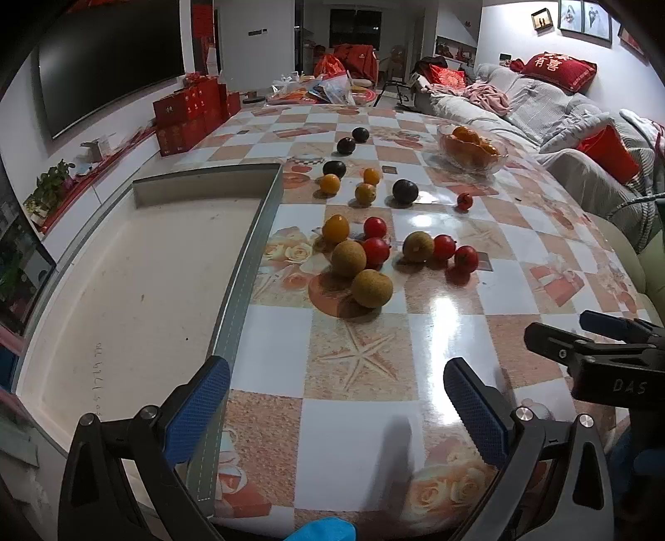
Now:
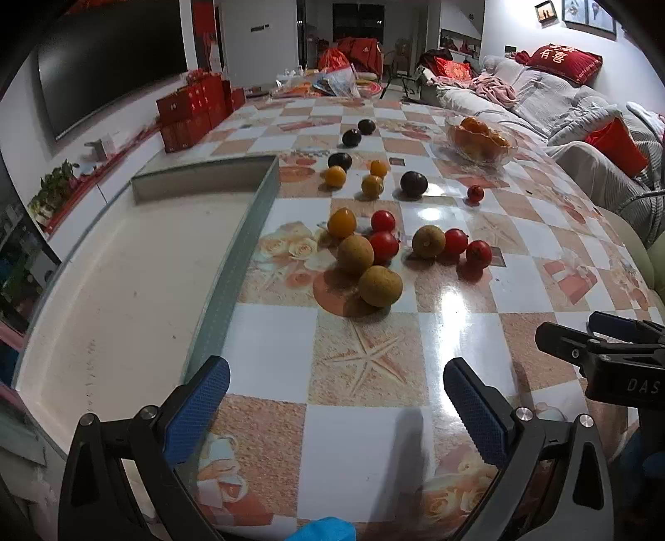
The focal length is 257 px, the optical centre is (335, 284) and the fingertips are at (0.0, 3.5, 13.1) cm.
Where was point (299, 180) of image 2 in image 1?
[295, 187]
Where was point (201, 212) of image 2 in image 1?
[206, 218]
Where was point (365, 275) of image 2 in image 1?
[357, 278]
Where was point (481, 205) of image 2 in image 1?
[470, 212]
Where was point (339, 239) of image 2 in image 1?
[333, 244]
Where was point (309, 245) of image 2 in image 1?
[304, 250]
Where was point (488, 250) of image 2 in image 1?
[475, 255]
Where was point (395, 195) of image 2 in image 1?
[387, 202]
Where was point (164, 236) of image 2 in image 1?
[167, 240]
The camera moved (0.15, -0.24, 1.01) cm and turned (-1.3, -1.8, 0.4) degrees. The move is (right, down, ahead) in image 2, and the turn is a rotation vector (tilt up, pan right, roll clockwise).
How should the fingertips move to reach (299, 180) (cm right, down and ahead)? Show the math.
Same point in image 1: (295, 187)
Lens distortion: small
With the camera's turn undone = (295, 187) rotated by (1.3, 1.8, -0.4) degrees = (302, 181)
Parallax in x = 302 - 299 = 3 px, too small to triangulate
Depth by eye ≈ 26.0 cm
Right of the camera ≈ -3.9 cm
Down from the camera ≈ -11.2 cm
Offset = (right, down, depth) - fingertips = (-3.9, -11.2, 26.0) - (0.0, 3.5, 13.1) = (-3.9, -14.7, 12.9) cm
Between the fingers? no
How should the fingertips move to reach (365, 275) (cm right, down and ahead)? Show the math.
Same point in image 1: (357, 278)
Lens distortion: small
With the camera's turn undone = (357, 278) rotated by (1.3, 1.8, -0.4) degrees = (365, 272)
Parallax in y = 272 - 275 = -3 px, too small to triangulate
Depth by eye ≈ 15.3 cm
Right of the camera = (x - centre x) * depth / focal length = (365 - 335) * 15.3 / 257 = 1.8 cm
Down from the camera = (y - centre y) * depth / focal length = (275 - 284) * 15.3 / 257 = -0.5 cm
Offset = (right, down, depth) - fingertips = (1.8, -0.5, 15.3) - (0.0, 3.5, 13.1) = (1.8, -4.0, 2.2) cm
Between the fingers? no
